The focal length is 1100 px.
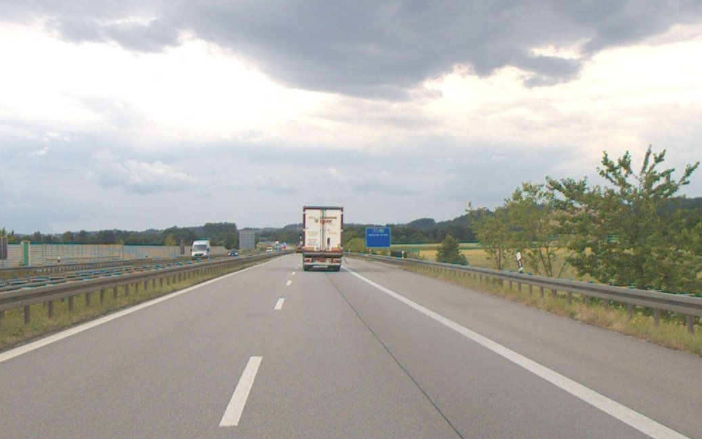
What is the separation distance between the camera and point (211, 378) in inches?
498

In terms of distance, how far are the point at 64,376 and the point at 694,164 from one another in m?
30.6

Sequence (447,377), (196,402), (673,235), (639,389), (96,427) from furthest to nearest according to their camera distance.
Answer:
(673,235) > (447,377) > (639,389) > (196,402) > (96,427)

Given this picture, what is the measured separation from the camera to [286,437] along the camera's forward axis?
887 cm

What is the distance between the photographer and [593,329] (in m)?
21.1

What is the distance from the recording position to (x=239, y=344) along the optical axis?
675 inches

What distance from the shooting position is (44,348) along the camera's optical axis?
16.2 meters

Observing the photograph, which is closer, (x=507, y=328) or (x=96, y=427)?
(x=96, y=427)

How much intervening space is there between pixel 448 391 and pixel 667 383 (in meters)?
2.81

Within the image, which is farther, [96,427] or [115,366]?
[115,366]

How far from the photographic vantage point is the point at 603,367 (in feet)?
47.0

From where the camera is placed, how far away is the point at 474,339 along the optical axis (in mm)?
18412

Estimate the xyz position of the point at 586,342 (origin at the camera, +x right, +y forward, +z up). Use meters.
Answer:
(3.89, 18.29, -1.94)

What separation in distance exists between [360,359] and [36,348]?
16.5 feet

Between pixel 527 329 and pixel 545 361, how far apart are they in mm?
6127

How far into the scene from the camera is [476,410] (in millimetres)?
10384

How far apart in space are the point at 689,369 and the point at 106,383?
7439 mm

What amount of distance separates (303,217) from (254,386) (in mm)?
57620

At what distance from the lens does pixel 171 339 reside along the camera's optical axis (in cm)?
1791

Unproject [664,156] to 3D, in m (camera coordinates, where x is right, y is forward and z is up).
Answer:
(10.58, 37.48, 2.01)

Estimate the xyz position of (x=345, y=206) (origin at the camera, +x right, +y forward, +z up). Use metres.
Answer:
(-0.40, 70.01, 0.77)

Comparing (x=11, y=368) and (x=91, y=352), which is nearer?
(x=11, y=368)

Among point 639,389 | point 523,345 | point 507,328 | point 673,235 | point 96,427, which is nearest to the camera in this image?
point 96,427
